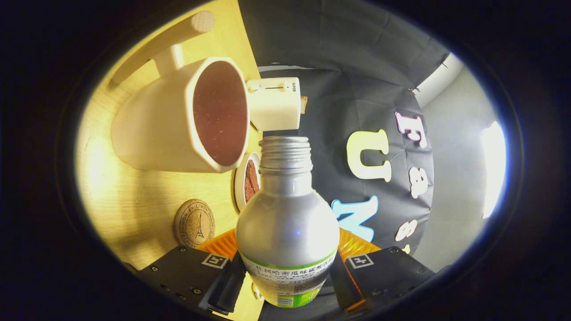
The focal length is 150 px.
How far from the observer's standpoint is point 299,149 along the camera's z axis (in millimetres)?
79

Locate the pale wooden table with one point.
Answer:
[133, 196]

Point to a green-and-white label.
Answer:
[290, 277]

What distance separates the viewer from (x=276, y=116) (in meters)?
0.383

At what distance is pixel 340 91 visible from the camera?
74.4cm

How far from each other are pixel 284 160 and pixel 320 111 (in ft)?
2.439

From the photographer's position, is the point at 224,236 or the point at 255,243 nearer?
the point at 255,243

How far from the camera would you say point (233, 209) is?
294 millimetres

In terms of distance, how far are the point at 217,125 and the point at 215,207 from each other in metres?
0.183

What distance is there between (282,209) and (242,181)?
0.845 ft

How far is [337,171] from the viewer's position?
687mm

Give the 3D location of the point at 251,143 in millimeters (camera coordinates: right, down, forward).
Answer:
(-122, -84, 460)

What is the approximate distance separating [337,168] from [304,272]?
0.668m

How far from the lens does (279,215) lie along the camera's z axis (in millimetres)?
72

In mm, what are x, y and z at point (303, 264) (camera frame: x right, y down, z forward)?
(8, 63, 64)

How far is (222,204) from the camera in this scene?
253 millimetres

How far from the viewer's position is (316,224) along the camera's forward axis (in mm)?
73

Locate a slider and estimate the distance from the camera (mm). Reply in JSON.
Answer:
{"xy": [275, 104], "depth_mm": 334}

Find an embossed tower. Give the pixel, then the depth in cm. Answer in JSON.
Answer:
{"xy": [199, 232], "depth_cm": 16.1}

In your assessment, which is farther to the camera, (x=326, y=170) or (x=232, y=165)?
(x=326, y=170)

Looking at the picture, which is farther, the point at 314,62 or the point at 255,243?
the point at 314,62
